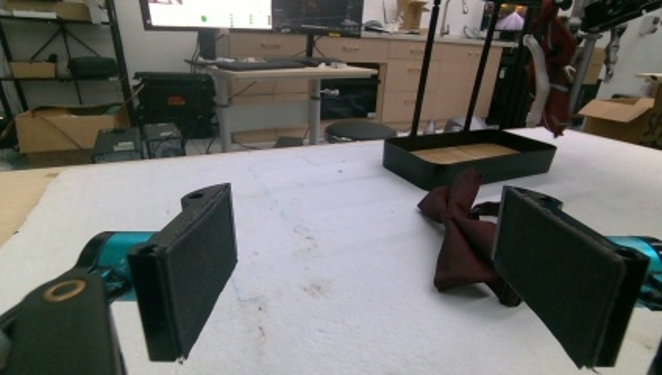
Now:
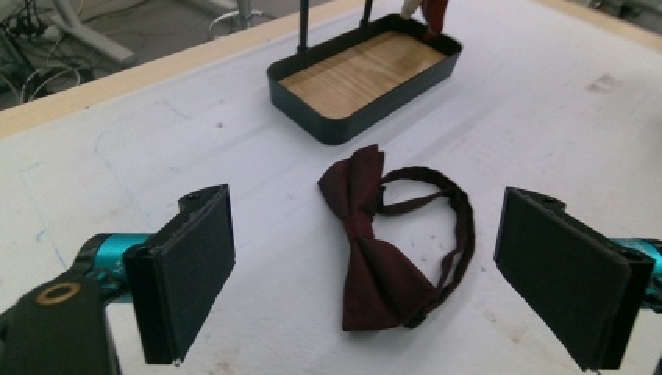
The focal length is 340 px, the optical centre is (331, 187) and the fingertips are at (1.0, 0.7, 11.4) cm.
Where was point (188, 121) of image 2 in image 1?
[316, 166]
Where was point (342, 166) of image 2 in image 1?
[442, 188]
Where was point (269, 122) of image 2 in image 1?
[379, 174]
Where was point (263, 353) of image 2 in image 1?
[353, 289]
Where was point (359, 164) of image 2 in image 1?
[459, 179]
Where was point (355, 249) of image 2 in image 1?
[451, 224]
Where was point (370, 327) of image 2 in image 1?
[463, 282]
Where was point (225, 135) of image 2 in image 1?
[343, 176]
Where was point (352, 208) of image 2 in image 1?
[449, 203]
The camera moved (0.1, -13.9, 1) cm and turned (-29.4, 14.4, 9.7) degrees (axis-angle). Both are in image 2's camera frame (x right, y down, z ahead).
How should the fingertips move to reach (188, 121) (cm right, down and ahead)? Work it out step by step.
Match in image 1: (316, 166)
Lens distortion: small
Without the rotation = (316, 166) rotated by (29.4, -14.4, -9.7) degrees = (192, -27)
Disparity in y = -27 - 121 = -148 px
Pixels from centre = -27 - 187 = -214 px
Depth = (focal length * move down - pixels from centre * move ahead) / disparity = (340 * (-13.9) - (-214) * 1) / (-148) = (-4726 - (-214)) / (-148) = -4512 / (-148) = 30.5 cm
Right of the camera = (x - centre x) * depth / focal length = (188 - 331) * 30.5 / 340 = -12.8 cm
Down from the camera = (y - centre y) * depth / focal length = (121 - 187) * 30.5 / 340 = -5.9 cm
From the fingertips = (right, down, depth) - fingertips = (-12.8, -5.9, 30.5) - (1.0, 0.7, 11.4) = (-13.8, -6.6, 19.1) cm
Is that point where the fingertips would close? no
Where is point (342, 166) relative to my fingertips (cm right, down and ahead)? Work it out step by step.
Match in image 1: (442, 188)
Lens distortion: small
Without the rotation = (442, 188) rotated by (29.4, -14.4, -9.7) degrees = (343, -13)
Disparity in y = -13 - 166 = -179 px
Pixels from centre = -13 - 187 = -200 px
Depth = (focal length * move down - pixels from centre * move ahead) / disparity = (340 * (-13.9) - (-200) * 1) / (-179) = (-4726 - (-200)) / (-179) = -4526 / (-179) = 25.3 cm
Right of the camera = (x - centre x) * depth / focal length = (342 - 331) * 25.3 / 340 = 0.8 cm
Down from the camera = (y - centre y) * depth / focal length = (166 - 187) * 25.3 / 340 = -1.6 cm
From the fingertips = (right, down, depth) - fingertips = (0.8, -1.6, 25.3) - (1.0, 0.7, 11.4) = (-0.2, -2.3, 13.9) cm
Is that point where the fingertips would close? no
